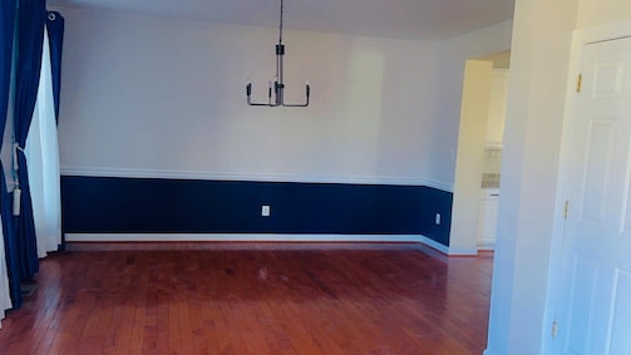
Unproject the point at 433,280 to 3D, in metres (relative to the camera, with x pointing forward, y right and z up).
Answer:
(5.21, 1.15, -1.01)

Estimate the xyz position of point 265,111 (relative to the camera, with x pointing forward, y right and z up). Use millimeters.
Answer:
(6260, -588, 776)

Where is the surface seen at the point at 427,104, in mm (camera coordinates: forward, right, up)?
(6714, 1395, 908)

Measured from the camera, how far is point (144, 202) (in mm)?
6021

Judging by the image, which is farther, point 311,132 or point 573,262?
point 311,132

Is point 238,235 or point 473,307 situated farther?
point 238,235

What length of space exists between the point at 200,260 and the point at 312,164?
1.84 meters

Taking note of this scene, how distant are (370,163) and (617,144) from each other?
4001mm

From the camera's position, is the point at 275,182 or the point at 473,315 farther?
the point at 275,182

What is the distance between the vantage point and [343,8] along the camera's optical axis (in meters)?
5.02

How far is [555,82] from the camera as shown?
3.05m

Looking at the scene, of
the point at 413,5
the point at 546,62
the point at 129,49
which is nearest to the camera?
the point at 546,62

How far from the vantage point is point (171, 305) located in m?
4.07

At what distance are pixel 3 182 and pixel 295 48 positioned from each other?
3.59m

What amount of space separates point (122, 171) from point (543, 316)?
14.9 feet

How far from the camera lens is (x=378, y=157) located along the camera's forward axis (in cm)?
667

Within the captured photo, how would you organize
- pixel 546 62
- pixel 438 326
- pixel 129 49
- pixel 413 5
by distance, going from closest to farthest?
pixel 546 62, pixel 438 326, pixel 413 5, pixel 129 49

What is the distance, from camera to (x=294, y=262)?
561 cm

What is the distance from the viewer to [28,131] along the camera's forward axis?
4.38 meters

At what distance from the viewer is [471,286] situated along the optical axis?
5.06 m

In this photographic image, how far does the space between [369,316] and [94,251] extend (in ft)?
10.3

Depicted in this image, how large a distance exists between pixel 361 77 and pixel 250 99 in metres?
1.40

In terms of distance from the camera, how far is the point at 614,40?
9.21 ft
